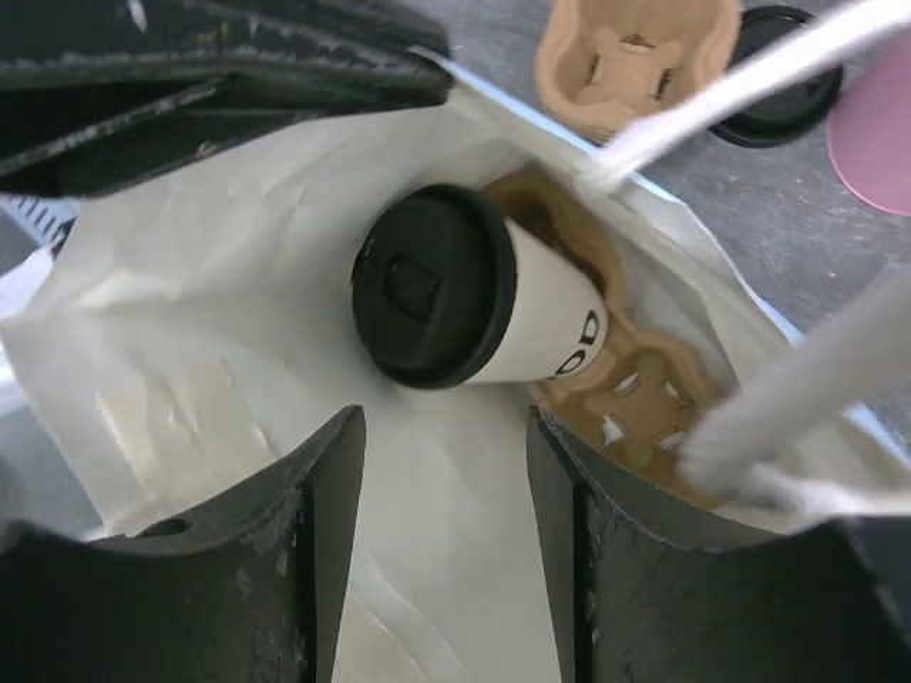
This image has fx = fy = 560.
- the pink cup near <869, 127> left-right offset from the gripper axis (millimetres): right by 237
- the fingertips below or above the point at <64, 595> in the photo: above
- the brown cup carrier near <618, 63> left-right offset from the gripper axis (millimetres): right by 111
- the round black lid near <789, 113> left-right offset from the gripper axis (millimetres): right by 211
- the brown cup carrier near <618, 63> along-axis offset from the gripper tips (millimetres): 288
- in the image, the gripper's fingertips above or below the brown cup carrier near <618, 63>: below
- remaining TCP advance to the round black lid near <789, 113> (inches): 9.7
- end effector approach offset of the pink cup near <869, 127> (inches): 8.3
